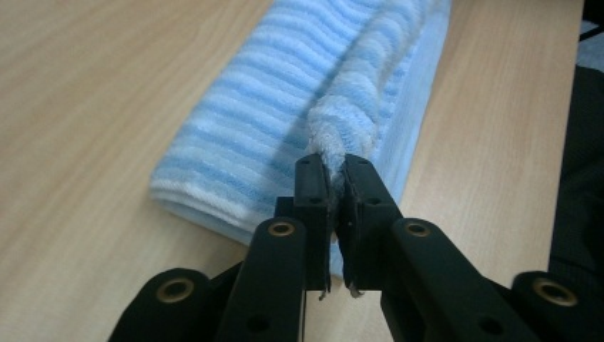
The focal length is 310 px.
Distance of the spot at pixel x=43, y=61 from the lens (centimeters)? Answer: approx. 18.5 centimeters
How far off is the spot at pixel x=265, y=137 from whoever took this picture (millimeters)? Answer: approx. 174 millimeters
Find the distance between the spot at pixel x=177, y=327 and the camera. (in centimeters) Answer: approx. 5.1 centimeters
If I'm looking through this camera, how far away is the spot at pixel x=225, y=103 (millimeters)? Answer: approx. 179 millimeters
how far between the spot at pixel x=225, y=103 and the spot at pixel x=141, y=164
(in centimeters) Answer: approx. 5.7 centimeters
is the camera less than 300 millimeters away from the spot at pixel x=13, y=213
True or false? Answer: true
